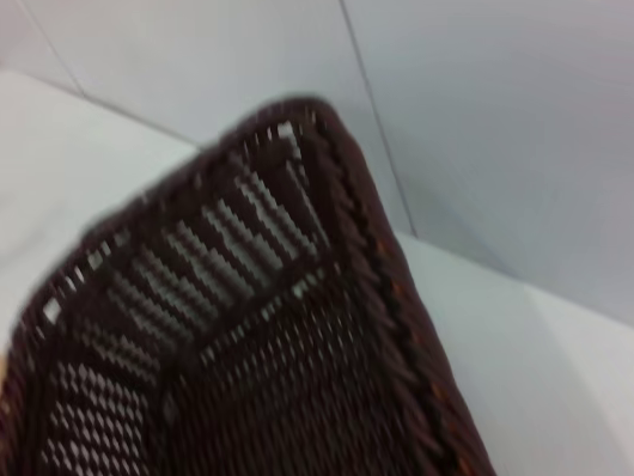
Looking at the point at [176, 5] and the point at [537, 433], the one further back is the point at [176, 5].
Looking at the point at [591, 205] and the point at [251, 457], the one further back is the point at [251, 457].
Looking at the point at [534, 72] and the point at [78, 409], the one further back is the point at [78, 409].
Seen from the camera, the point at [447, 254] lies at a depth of 452 millimetres.
